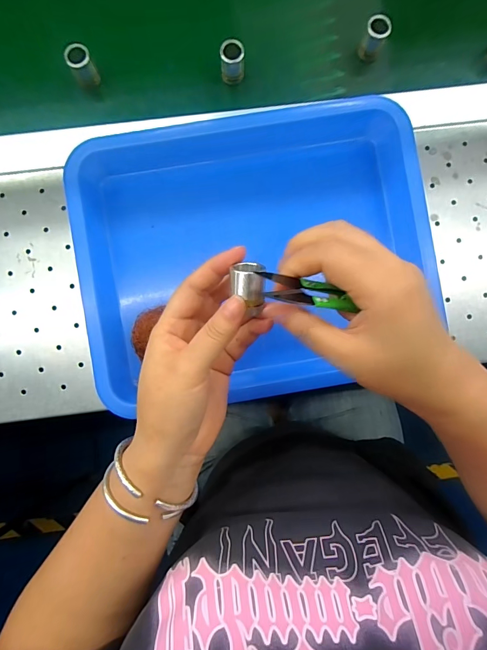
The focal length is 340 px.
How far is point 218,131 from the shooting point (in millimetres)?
333

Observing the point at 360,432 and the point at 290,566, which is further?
the point at 360,432

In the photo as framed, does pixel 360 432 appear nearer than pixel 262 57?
No

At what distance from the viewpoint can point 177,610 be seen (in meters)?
0.199

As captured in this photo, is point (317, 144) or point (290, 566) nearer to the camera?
point (290, 566)

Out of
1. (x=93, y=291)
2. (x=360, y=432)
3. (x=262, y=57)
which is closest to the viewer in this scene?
(x=93, y=291)

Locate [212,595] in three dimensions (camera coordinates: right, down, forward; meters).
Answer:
(-0.018, 0.160, 0.201)

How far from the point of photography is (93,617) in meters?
0.232

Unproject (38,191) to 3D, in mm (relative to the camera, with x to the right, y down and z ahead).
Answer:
(-205, -133, 339)

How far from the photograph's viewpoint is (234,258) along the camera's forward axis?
0.218 m

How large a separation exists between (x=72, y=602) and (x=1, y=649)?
6.9 cm

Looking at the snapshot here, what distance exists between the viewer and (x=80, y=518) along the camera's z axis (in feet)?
0.822

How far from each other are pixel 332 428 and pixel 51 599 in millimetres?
388

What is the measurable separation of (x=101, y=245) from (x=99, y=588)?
0.274 meters

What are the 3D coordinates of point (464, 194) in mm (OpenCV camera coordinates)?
(227, -134, 349)

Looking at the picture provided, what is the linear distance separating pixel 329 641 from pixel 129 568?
0.440 feet

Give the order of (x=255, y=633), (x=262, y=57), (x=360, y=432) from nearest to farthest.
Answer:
(x=255, y=633) < (x=262, y=57) < (x=360, y=432)

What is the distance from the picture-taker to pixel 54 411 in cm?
33.7

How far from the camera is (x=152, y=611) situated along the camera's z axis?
0.679 ft

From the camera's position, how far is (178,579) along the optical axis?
21.9 centimetres

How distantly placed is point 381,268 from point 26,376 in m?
0.338

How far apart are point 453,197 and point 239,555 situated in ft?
1.240

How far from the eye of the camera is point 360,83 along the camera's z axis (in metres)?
0.357
